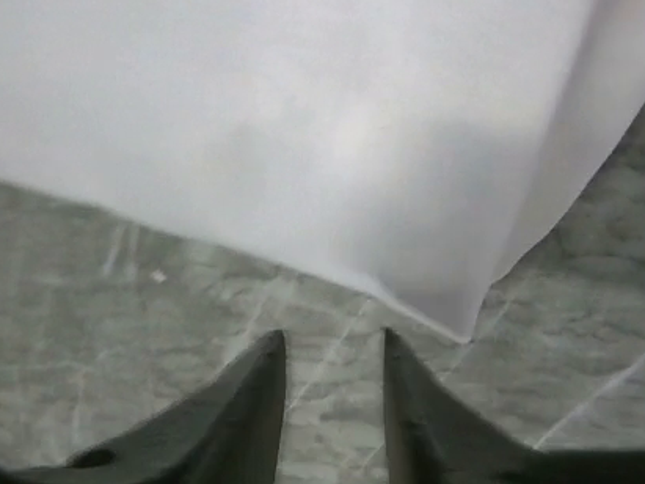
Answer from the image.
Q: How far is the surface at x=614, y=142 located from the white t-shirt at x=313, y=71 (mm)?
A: My estimate is 75 millimetres.
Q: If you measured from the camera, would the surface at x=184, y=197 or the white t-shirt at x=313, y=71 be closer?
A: Going with the white t-shirt at x=313, y=71.
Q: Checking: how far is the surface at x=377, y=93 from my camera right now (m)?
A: The surface at x=377, y=93 sits about 0.130 metres away.
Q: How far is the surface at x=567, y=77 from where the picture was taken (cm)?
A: 11.7 centimetres from the camera.
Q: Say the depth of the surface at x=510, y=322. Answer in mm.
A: 180 millimetres.
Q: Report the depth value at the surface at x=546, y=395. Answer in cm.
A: Approximately 18.8 centimetres.
